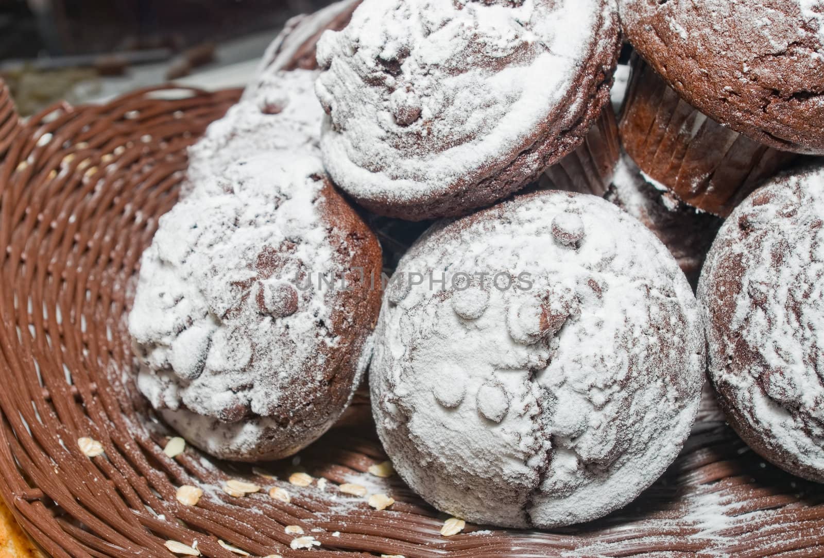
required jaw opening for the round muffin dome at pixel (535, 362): 8 cm
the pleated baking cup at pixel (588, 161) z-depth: 24 cm
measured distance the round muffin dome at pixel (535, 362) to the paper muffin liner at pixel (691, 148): 7 cm
